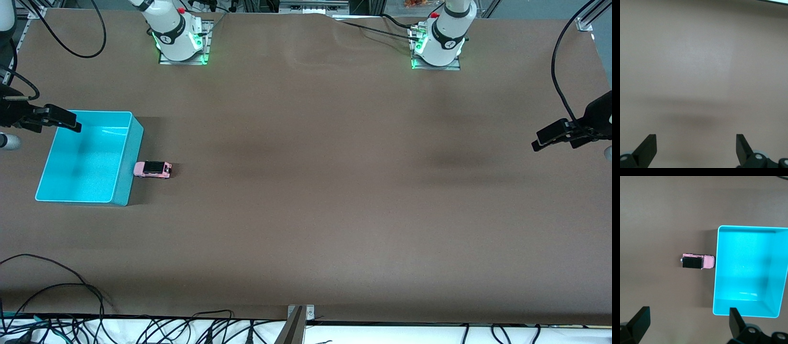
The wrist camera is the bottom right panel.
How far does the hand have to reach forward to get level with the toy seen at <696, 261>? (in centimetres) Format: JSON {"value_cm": 33.9}
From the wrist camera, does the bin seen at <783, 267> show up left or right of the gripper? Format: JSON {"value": "right"}
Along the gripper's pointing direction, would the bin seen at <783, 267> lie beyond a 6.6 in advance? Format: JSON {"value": true}
